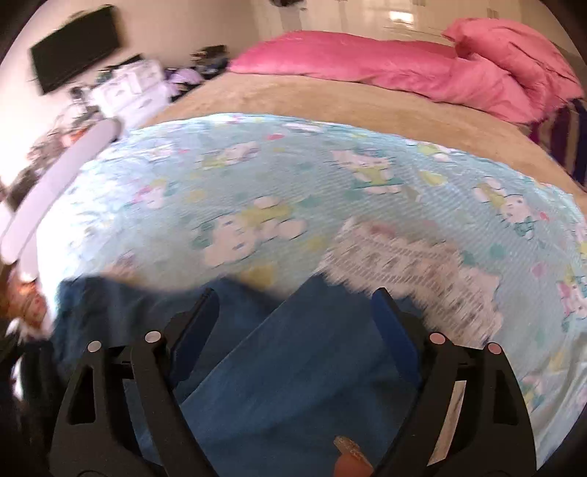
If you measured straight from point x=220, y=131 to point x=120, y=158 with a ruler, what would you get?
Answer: They're about 37.2 centimeters apart.
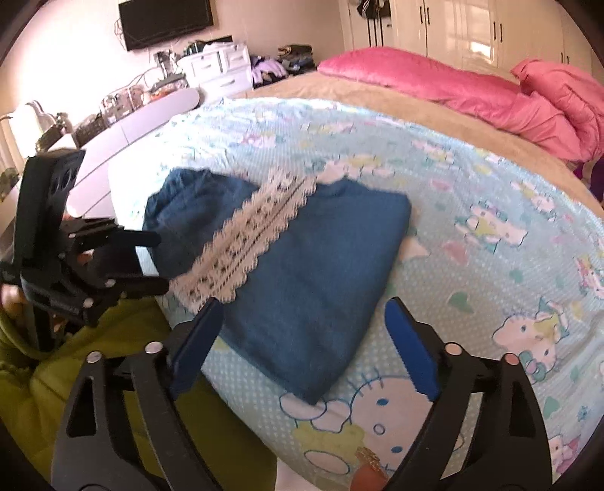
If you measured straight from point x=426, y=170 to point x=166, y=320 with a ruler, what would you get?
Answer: They're about 43.0 centimeters apart.
